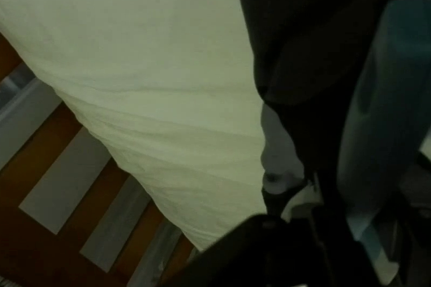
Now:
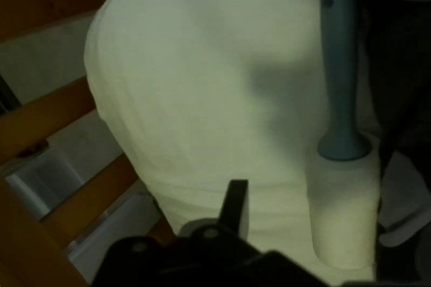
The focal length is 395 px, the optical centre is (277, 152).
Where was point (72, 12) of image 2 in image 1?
out of view
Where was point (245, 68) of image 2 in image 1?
out of view
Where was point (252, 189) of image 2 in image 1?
[139, 86]
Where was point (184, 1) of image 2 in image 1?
out of view
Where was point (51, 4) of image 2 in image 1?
out of view
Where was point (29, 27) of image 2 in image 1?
out of view
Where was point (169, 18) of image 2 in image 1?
out of view
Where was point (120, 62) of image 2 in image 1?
out of view
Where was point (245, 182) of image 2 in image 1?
on the gripper
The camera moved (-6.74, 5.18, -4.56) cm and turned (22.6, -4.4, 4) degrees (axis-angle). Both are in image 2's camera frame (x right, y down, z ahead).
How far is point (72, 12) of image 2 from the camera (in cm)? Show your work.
Match in image 1: out of view, so can't triangulate
Depth ≈ 45.7 cm
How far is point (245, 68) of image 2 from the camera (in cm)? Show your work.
Match in image 1: out of view, so can't triangulate
Depth ≈ 33.5 cm
